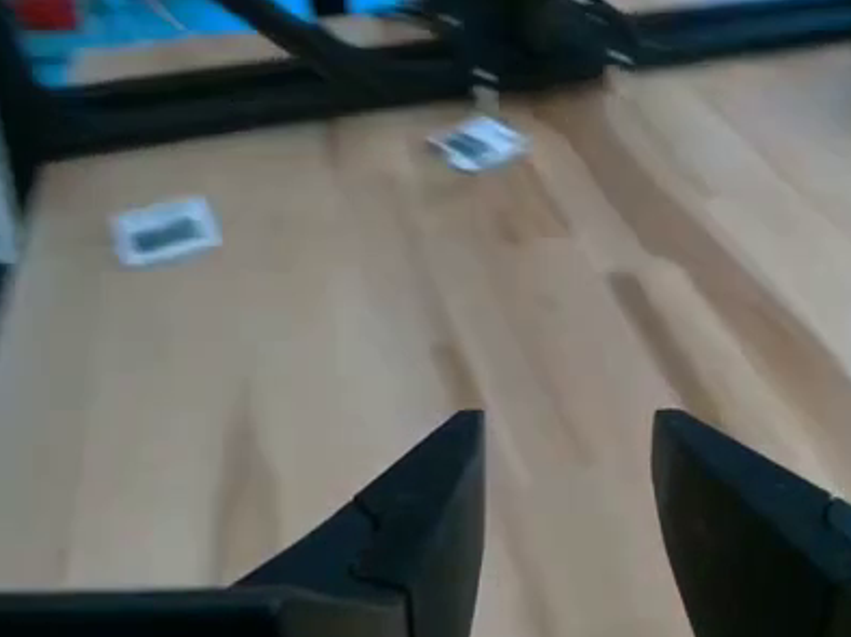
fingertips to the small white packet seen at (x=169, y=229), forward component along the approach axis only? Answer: 309 millimetres
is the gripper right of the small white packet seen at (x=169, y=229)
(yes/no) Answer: Yes
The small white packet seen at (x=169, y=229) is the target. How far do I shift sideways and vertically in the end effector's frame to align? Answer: Left 213 millimetres, down 41 millimetres
